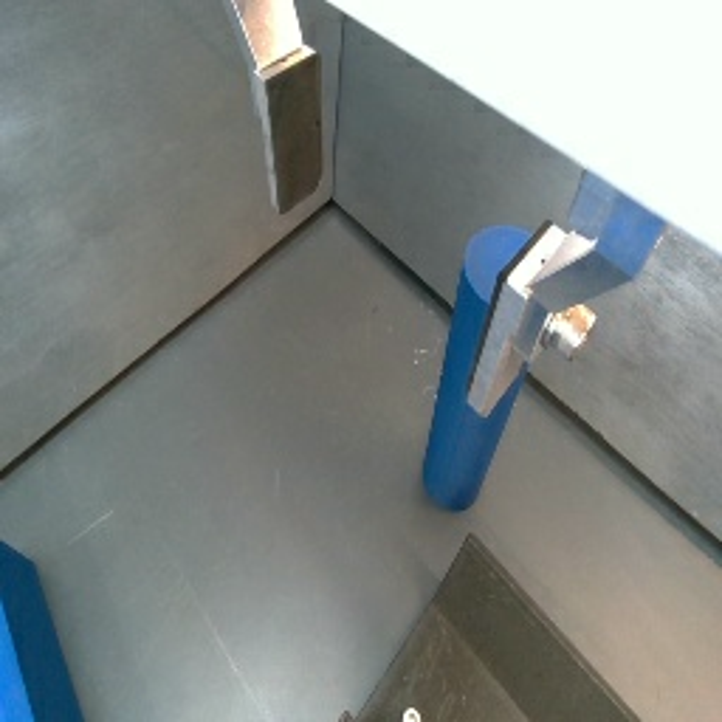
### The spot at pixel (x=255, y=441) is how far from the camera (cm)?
roughly 32.2 centimeters

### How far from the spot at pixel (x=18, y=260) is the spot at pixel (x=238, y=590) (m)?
roughly 0.228 meters

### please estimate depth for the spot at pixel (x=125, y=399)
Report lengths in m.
roughly 0.338 meters

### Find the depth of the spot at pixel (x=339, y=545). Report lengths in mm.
roughly 287 millimeters

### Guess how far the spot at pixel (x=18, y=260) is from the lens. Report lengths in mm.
roughly 303 millimeters

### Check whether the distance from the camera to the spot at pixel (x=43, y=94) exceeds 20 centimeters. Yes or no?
yes

